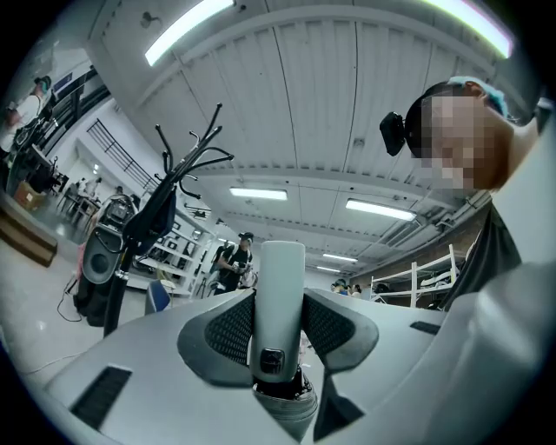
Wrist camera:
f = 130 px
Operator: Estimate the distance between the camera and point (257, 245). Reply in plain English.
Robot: The range from the camera to point (257, 245) is 473 cm.
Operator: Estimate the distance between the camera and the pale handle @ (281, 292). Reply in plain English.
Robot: The range from the camera to the pale handle @ (281, 292) is 9 cm.
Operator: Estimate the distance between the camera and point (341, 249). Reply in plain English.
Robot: The range from the camera to point (341, 249) is 414 cm.
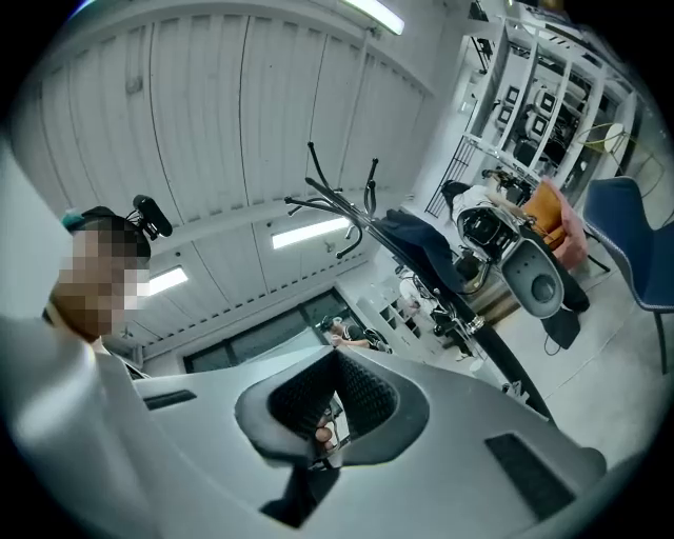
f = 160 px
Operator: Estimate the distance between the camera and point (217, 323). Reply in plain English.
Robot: The range from the camera to point (217, 323) is 238 cm.
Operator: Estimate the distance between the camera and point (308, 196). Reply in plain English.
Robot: The range from the camera to point (308, 196) is 196 cm.
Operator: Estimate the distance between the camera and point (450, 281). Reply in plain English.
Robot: The range from the camera to point (450, 281) is 30 cm.
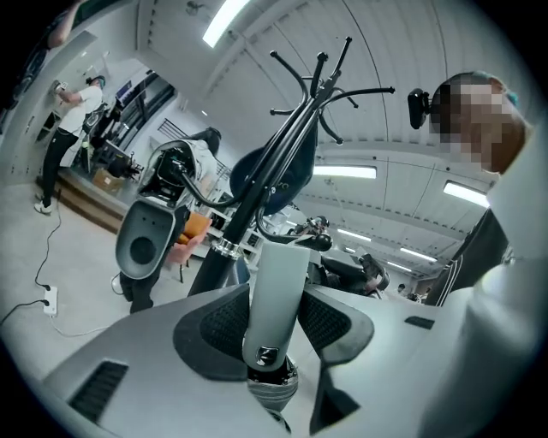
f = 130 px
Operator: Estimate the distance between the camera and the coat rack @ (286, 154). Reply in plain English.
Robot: The range from the camera to the coat rack @ (286, 154) is 22 cm.
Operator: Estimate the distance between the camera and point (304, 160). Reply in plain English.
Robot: The range from the camera to point (304, 160) is 27 cm.
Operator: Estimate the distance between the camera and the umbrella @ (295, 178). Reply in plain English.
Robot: The range from the camera to the umbrella @ (295, 178) is 28 cm.
